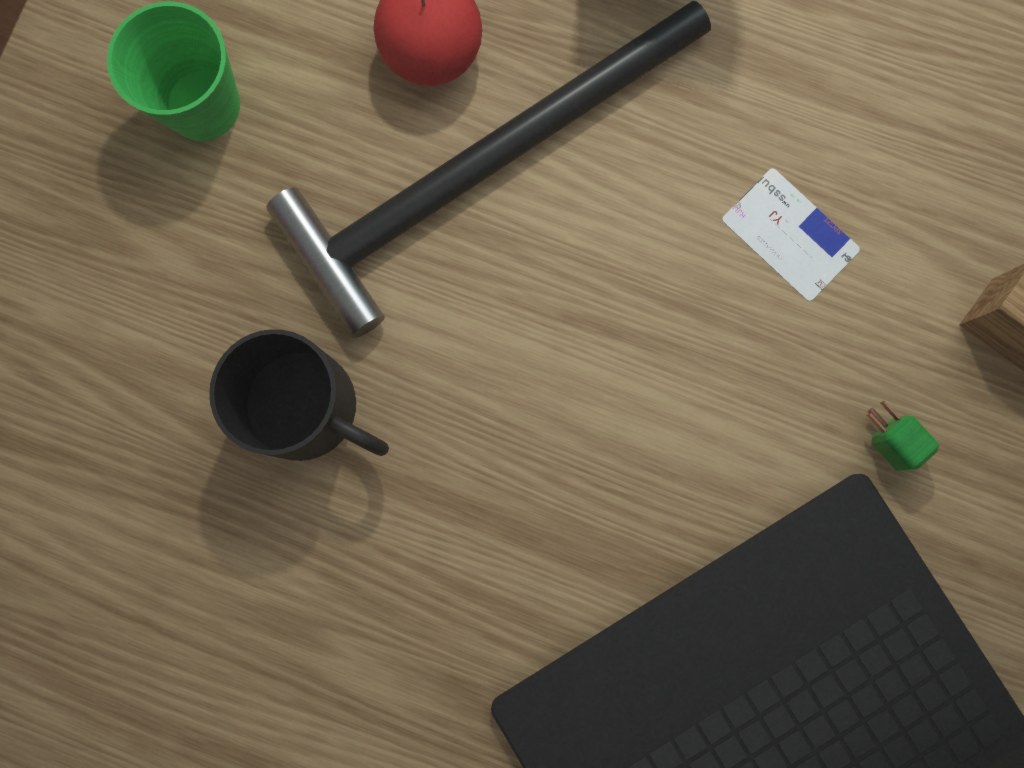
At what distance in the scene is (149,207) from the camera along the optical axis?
2.369 feet

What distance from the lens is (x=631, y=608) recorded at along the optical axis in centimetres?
68.7

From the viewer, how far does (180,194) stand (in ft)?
2.372

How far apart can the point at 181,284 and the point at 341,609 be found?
255mm

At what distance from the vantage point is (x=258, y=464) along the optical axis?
70.0 cm

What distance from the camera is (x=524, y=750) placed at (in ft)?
2.181

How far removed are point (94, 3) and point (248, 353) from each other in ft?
1.001

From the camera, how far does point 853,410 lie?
703 millimetres

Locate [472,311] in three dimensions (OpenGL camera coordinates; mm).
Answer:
(-28, 51, -712)

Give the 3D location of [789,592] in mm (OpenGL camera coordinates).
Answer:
(186, -140, -677)

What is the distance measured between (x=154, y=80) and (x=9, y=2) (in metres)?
1.034

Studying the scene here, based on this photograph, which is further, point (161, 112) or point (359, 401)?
point (359, 401)

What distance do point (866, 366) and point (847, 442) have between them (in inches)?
2.18

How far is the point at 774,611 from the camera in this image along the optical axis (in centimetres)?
67.5

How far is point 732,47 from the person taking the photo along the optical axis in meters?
0.735

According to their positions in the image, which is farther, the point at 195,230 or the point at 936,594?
the point at 195,230
